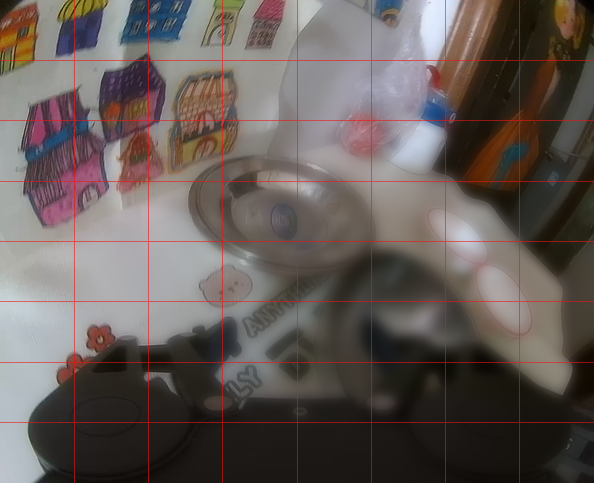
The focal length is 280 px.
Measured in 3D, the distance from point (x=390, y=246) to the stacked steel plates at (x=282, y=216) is 11.9 centimeters.
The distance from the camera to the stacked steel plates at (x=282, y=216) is 26.1 centimeters.
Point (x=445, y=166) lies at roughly 69.2 centimeters from the camera.
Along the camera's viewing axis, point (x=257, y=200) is 26.5 centimeters out.
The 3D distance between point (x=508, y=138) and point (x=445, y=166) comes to 34.2 centimeters.
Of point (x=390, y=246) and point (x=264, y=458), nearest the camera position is point (x=264, y=458).
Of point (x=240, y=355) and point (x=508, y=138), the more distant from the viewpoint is point (x=508, y=138).
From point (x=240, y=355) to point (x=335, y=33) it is 38.1 centimeters.
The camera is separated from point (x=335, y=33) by 27.7 centimeters.
